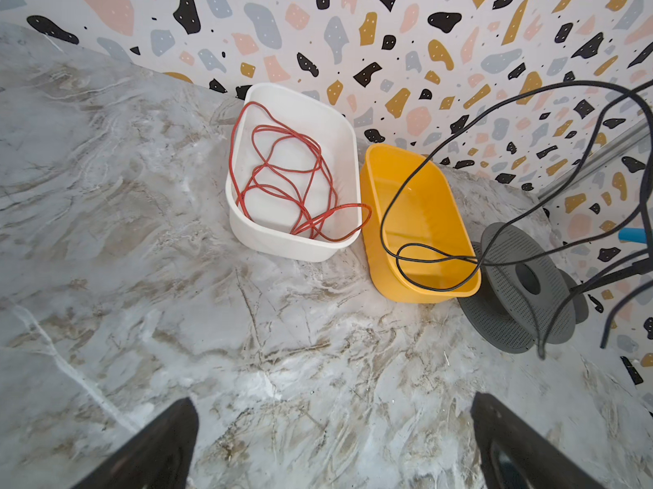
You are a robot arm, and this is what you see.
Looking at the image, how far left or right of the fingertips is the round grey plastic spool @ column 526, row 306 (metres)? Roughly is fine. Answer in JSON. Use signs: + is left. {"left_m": -0.29}
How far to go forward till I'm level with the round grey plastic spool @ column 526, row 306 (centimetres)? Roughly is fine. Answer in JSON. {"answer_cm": 27}
